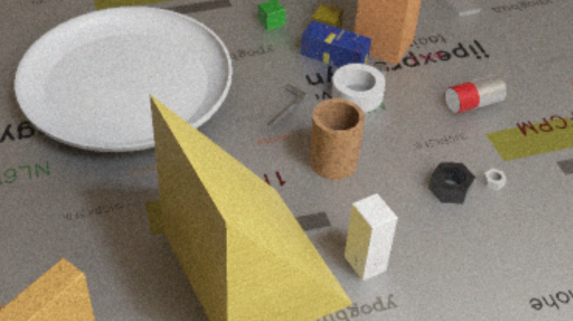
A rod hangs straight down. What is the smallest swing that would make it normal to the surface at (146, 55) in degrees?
0 deg

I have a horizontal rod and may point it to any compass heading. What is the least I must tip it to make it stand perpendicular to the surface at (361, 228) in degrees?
1 deg

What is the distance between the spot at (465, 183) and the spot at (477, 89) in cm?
11.5 cm

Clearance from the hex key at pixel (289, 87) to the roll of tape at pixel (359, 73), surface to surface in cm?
2.3 cm

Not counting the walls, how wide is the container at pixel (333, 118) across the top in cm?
3.5 cm

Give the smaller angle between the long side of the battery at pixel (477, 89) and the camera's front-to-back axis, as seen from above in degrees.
64 deg

